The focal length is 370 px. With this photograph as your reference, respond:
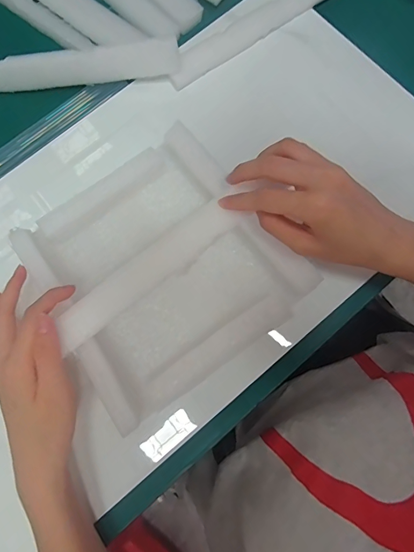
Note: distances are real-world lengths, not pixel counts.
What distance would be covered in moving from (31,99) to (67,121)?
4.7 centimetres

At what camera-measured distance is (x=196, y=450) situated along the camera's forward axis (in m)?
0.366

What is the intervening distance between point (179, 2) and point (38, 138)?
0.691 ft

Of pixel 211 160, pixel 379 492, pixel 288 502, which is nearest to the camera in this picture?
pixel 379 492

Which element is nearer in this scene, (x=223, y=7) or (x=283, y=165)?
(x=283, y=165)

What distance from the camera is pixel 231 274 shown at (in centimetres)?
32.3

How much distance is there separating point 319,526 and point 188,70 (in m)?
0.377

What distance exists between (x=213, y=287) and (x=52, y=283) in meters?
0.131

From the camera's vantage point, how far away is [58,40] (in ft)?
1.206

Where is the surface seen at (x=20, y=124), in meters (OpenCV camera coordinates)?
(-0.198, -0.160, 0.365)

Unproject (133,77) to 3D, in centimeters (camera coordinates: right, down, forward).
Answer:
(-7.4, -20.2, 35.3)

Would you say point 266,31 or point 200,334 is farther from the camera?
point 266,31

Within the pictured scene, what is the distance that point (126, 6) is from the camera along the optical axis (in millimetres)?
377

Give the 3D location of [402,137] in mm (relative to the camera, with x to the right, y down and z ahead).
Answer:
(186, -134, 363)

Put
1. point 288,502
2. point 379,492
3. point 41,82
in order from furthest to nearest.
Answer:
point 41,82 > point 288,502 > point 379,492

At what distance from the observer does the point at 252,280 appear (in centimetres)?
32.4

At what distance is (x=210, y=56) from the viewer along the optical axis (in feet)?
1.189

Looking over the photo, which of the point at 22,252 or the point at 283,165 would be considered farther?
the point at 22,252

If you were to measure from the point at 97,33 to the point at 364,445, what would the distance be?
0.429m

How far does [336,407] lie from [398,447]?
8.0cm

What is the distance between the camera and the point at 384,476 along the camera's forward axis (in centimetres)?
23.1

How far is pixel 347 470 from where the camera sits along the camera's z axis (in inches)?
9.83

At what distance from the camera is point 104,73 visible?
35.1cm
